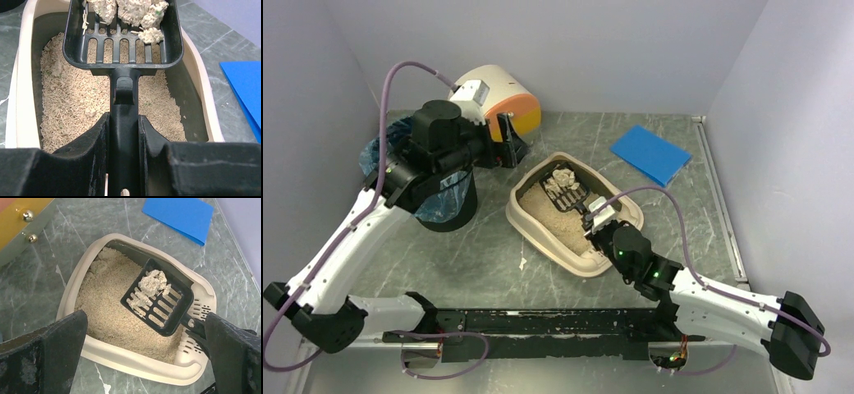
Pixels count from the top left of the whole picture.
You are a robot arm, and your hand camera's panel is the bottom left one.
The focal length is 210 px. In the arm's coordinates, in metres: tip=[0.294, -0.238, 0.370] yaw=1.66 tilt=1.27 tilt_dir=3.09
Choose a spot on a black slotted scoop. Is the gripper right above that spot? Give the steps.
Black slotted scoop: at (169, 312)
Where the gripper would land: (83, 347)
Gap right in the image: about 0.128 m
Gap up in the image: about 0.058 m
Image right, in the arm's axes = (cos(yaw), sin(yaw)) = (cos(1.66), sin(1.66)) = (-0.089, 0.996)
Image up, in the arm's axes = (-sin(yaw), cos(yaw)) = (-0.996, -0.089)
Move = gap right * image right + gap up * image up = 0.128 * (-0.089, 0.996) + 0.058 * (-0.996, -0.089) = (-0.069, 0.122) m
Target = tip + move = (0.294, -0.238) + (-0.069, 0.122) = (0.225, -0.116) m
Length of the move = sqrt((-0.069)^2 + 0.122^2) = 0.140 m
Lined up (within 0.02 m)? 0.140 >= 0.02, so no
